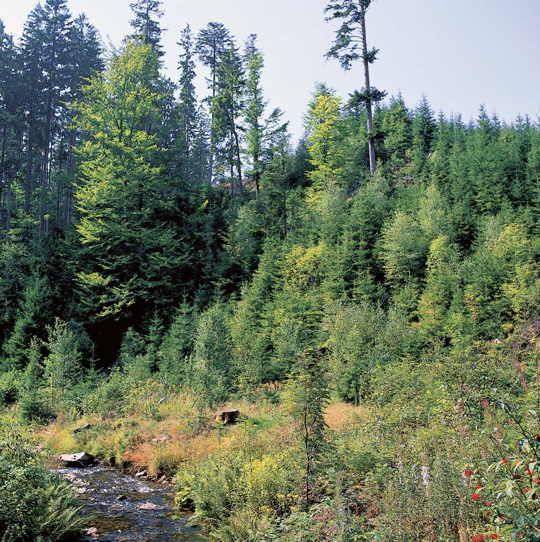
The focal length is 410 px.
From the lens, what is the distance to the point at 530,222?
17.8 m

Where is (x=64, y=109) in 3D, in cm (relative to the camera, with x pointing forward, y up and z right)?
(3625, 1442, -1841)

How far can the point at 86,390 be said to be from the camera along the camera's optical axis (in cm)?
1691

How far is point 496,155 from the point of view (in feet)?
79.2

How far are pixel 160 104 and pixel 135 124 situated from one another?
390 inches

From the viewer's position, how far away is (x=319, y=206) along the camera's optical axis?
24.8m

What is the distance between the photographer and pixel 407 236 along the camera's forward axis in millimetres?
18438

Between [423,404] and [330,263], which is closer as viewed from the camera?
[423,404]

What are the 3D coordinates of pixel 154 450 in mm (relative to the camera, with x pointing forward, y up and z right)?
(11531, -5118, -3273)

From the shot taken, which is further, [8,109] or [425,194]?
[8,109]

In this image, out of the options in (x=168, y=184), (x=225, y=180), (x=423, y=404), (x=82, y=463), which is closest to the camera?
(x=423, y=404)

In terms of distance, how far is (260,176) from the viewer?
31.7 metres

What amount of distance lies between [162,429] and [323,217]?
593 inches

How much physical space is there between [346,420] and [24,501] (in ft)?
22.5

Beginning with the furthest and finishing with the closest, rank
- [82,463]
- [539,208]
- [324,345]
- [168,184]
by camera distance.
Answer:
[168,184] > [539,208] > [324,345] > [82,463]

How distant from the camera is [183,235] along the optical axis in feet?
92.6

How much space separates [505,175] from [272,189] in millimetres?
14488

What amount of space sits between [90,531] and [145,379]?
9.35m

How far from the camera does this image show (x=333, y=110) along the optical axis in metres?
31.2

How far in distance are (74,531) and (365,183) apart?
22.7 metres

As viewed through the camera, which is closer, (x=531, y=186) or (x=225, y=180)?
(x=531, y=186)

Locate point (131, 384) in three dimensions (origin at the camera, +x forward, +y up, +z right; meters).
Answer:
(15.88, -4.46, -5.41)

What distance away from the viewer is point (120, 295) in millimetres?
23844
